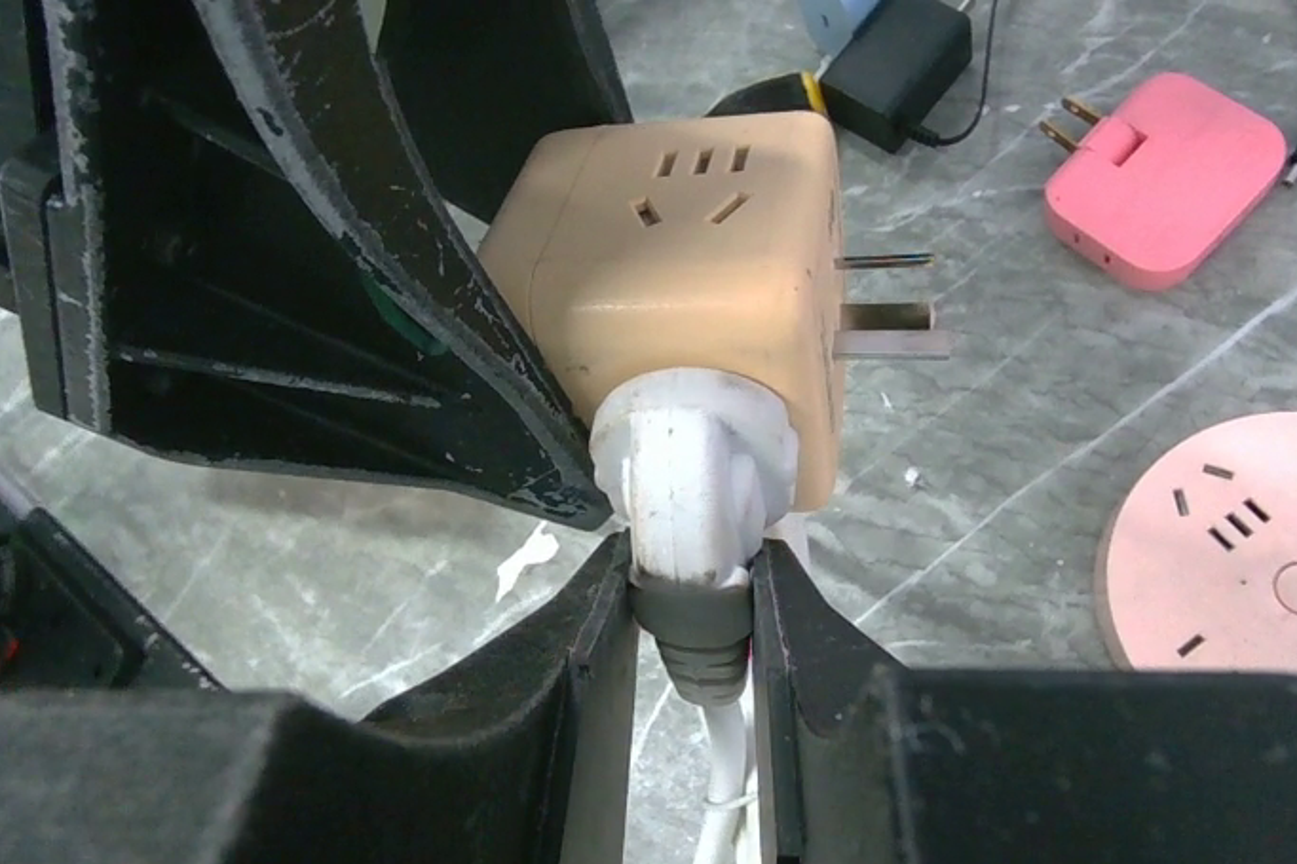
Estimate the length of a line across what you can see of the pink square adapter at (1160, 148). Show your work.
Physical size ≈ 6.8 cm
Edge pixels: (1087, 257), (1203, 86)
Size in pixels = √((1203 − 1087)² + (257 − 86)²) = 207 px
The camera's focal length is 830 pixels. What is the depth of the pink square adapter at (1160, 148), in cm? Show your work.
Depth = focal length × physical size ÷ size in pixels = 830 × 6.8 ÷ 207 = 27.3 cm
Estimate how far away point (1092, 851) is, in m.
0.030
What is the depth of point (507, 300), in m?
0.128
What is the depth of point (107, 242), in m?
0.091
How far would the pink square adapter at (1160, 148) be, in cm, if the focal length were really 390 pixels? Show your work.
Depth = focal length × physical size ÷ size in pixels = 390 × 6.8 ÷ 207 = 12.8 cm
